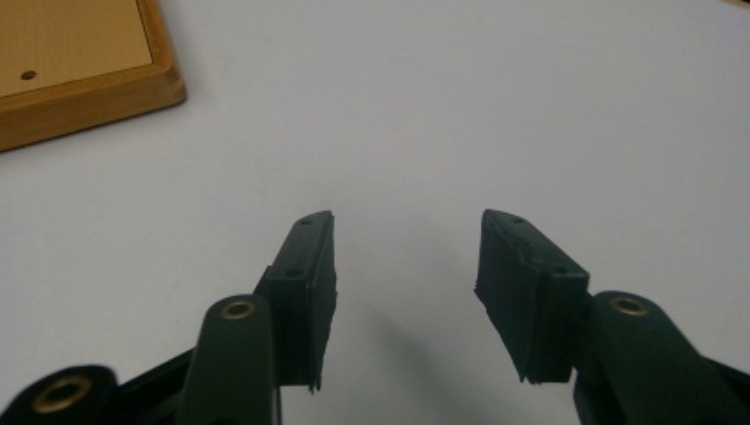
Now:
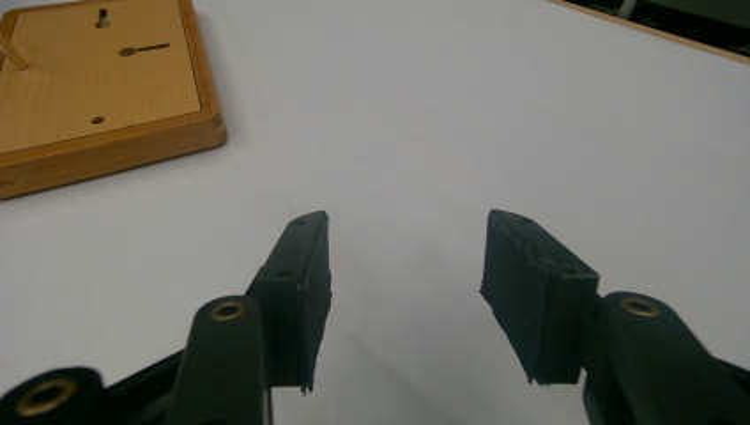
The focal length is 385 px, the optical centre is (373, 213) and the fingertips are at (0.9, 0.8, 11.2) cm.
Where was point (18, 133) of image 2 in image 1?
out of view
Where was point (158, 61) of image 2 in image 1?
[97, 4]
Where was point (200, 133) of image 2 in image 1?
[154, 90]
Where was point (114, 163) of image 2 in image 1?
[54, 127]
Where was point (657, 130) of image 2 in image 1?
[653, 90]
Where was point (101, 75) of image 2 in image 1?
[29, 20]
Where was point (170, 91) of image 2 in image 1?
[114, 40]
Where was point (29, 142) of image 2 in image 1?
out of view
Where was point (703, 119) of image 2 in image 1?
[699, 77]
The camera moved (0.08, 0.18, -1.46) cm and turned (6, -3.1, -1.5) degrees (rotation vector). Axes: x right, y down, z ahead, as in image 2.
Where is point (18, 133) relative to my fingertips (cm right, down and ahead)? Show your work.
Same point in image 1: out of view, so can't triangulate
Depth by eye ~ 18.8 cm
Right of the camera ~ -17.5 cm
Down from the camera ~ -3.9 cm
Offset = (right, down, depth) - fingertips = (-17.5, -3.9, 18.8) - (0.9, 0.8, 11.2) = (-18.4, -4.7, 7.6) cm
Between the fingers? no
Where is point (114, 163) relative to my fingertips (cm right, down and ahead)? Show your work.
Same point in image 1: (54, 127)
Lens distortion: small
With the camera's turn undone = (54, 127) rotated by (-6, 3.1, 1.5) degrees = (95, 164)
Shift in x = 95 - 114 = -19 px
Pixels from centre = 95 - 373 = -278 px
Depth = (focal length * move right - pixels from centre * move ahead) / shift = (385 * 0.08 - (-278) * (-1.46)) / (-19) = (30.8 - 405.88) / (-19) = -375.08 / (-19) = 19.7 cm
Right of the camera ~ -13.4 cm
Down from the camera ~ -2.6 cm
Offset = (right, down, depth) - fingertips = (-13.4, -2.6, 19.7) - (0.9, 0.8, 11.2) = (-14.3, -3.4, 8.5) cm
Between the fingers? no
